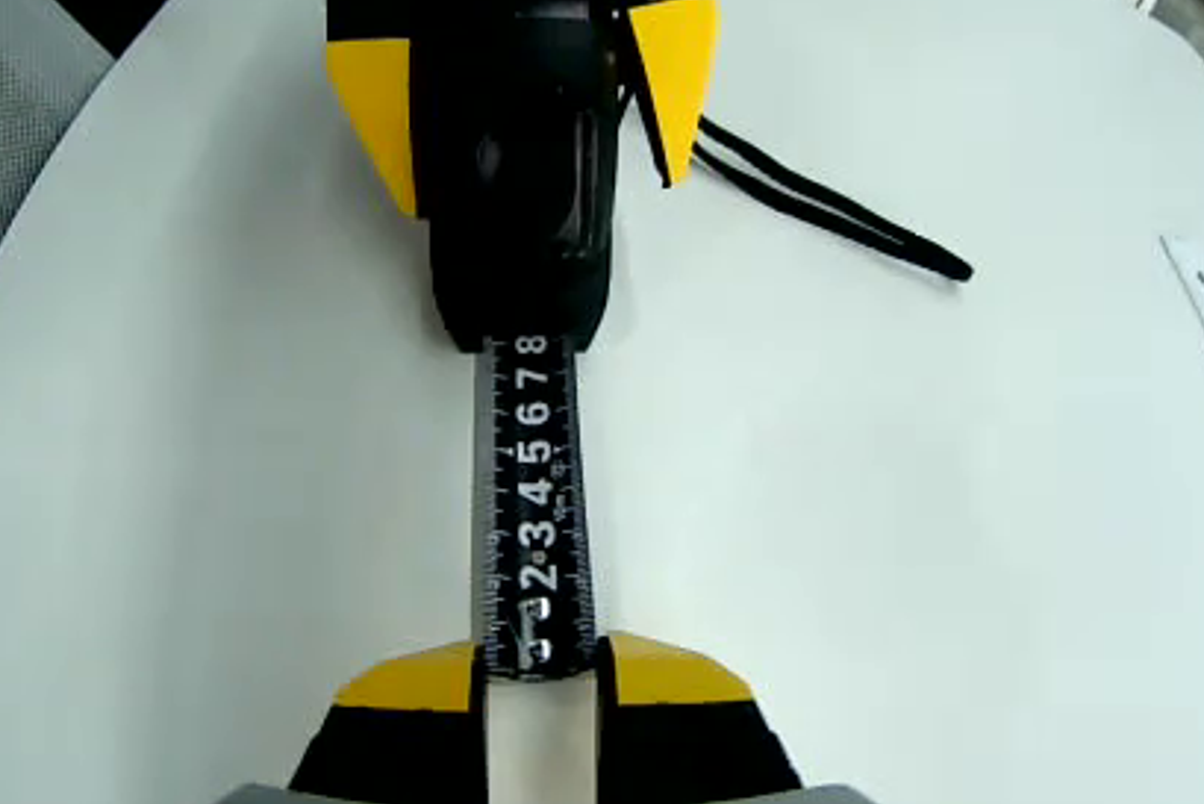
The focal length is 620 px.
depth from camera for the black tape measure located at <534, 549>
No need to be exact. about 12 centimetres
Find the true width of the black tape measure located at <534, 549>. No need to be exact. about 2 centimetres
